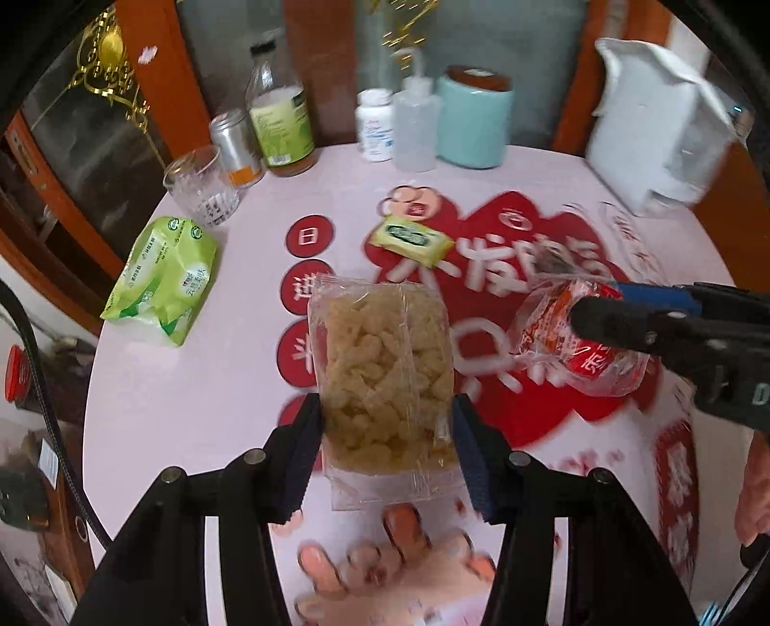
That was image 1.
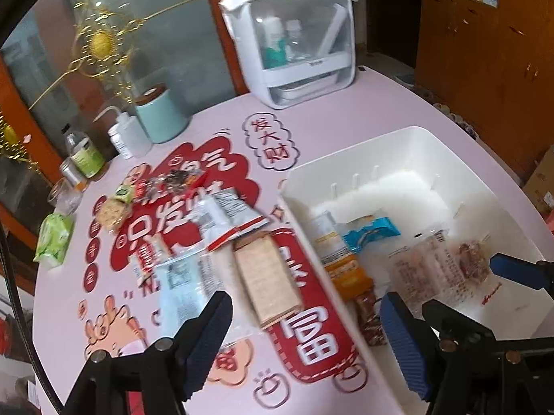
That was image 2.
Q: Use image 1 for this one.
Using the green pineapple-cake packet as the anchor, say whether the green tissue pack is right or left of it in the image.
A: left
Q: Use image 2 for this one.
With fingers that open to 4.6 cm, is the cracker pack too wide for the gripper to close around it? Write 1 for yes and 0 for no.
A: 1
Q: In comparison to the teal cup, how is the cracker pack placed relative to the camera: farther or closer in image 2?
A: closer
